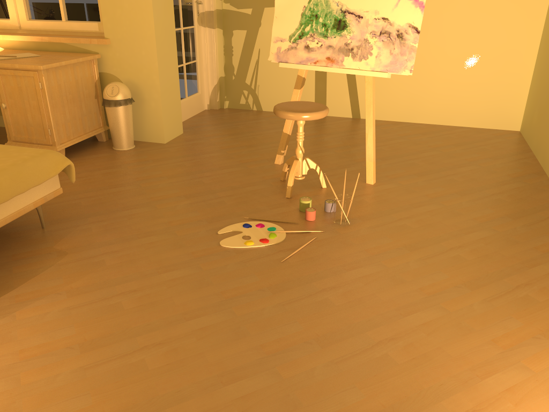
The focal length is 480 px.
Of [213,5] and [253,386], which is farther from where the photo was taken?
[213,5]

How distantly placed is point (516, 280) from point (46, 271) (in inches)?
86.3

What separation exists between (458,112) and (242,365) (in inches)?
149

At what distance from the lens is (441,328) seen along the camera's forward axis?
1889 millimetres

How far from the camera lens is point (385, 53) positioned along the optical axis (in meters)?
3.01

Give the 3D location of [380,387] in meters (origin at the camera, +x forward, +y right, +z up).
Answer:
(1.61, 0.36, -0.61)

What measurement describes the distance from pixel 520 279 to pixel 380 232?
722 mm

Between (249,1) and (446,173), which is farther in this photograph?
(249,1)

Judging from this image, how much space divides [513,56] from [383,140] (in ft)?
4.68

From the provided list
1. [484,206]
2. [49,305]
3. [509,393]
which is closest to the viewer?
[509,393]

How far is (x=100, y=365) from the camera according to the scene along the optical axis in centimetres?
169

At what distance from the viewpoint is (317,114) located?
2.84 meters

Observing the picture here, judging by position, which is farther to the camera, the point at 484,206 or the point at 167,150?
the point at 167,150

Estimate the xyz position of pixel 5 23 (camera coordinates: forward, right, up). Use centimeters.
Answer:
(421, -239, 162)

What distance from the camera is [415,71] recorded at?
4584mm

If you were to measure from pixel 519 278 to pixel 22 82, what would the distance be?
11.2 feet

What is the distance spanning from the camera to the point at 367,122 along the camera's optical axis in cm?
320

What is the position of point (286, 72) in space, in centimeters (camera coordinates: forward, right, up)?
(495, 12, 139)

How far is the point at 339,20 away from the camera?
3.13 metres

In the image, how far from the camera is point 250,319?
1.93m

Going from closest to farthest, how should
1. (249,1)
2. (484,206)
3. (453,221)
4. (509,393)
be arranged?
(509,393)
(453,221)
(484,206)
(249,1)

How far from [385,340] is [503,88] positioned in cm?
350

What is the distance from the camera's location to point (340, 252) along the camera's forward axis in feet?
7.96
